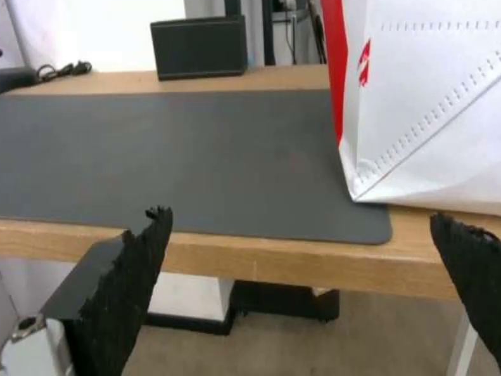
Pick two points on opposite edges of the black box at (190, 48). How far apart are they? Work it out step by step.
Actual span ≈ 21.0 cm
Edges: (154, 52), (246, 44)
Span in the image = √((246 - 154)² + (52 - 44)²) = 92 px
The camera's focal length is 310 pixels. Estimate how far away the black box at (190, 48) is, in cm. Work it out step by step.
Distance = focal length · actual span / span in the image = 310 · 21.0 / 92 = 70.8 cm
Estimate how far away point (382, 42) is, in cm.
20.2
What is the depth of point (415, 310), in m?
1.398
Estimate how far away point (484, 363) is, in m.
1.194
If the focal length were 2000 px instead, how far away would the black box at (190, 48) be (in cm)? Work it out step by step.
Distance = focal length · actual span / span in the image = 2000 · 21.0 / 92 = 456.5 cm
